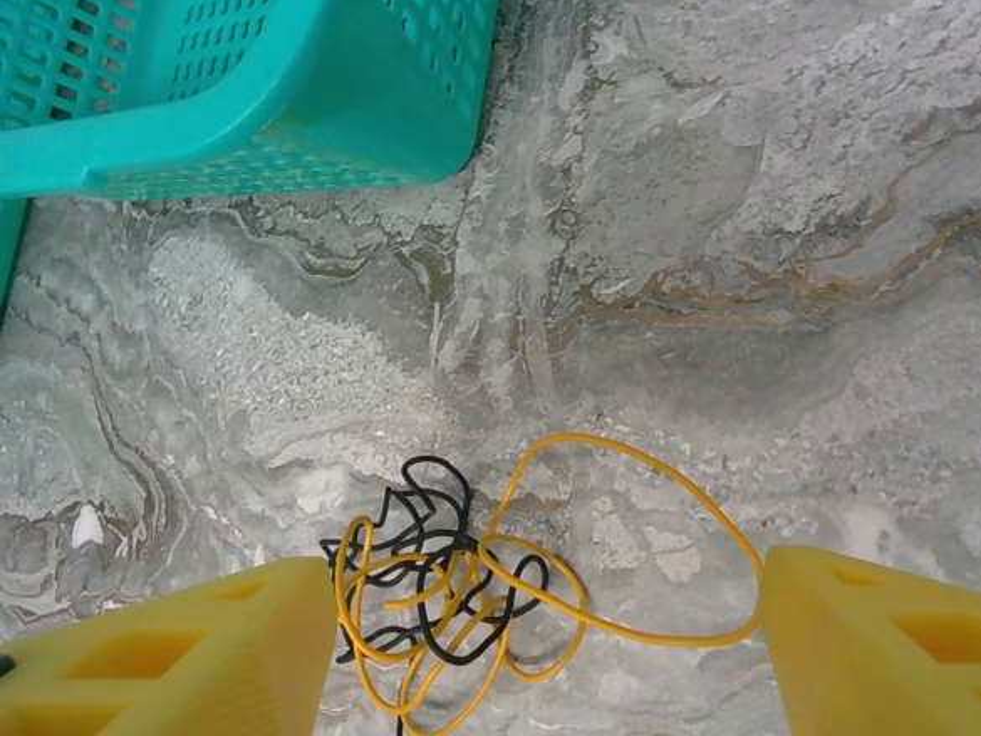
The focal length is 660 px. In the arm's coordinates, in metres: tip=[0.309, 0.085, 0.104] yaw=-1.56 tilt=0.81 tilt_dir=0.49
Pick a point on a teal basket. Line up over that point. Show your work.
Teal basket: at (180, 64)
Where the gripper would land: (697, 545)
Gap right in the image ≈ -0.223 m
Gap up in the image ≈ 0.215 m
Image right, in the arm's axes = (cos(yaw), sin(yaw)) = (cos(-1.56), sin(-1.56)) = (0.011, -1.000)
Image up, in the arm's axes = (-sin(yaw), cos(yaw)) = (1.000, 0.011)
Move = gap right × image right + gap up × image up = -0.223 × (0.011, -1.000) + 0.215 × (1.000, 0.011) = (0.213, 0.225) m
New position = tip + move = (0.309, 0.085) + (0.213, 0.225) = (0.522, 0.310) m
Distance to move = √(0.213² + 0.225²) = 0.310 m
Lined up before the move (within 0.02 m)? 0.310 ≥ 0.02, so no
